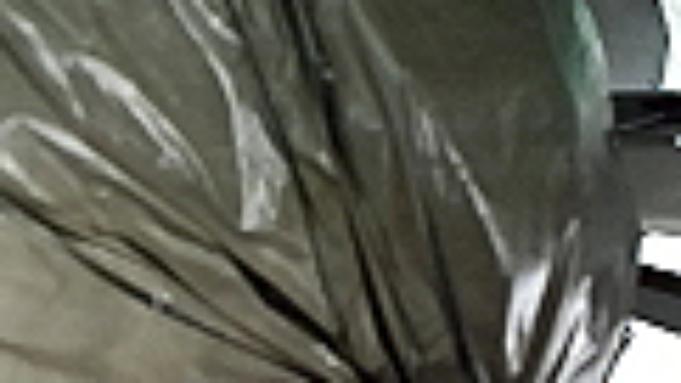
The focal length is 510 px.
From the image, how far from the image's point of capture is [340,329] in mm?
132

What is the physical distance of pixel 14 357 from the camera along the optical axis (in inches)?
3.93

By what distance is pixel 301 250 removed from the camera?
0.128 meters

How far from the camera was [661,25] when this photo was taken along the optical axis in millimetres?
575

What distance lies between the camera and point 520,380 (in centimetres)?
14.2
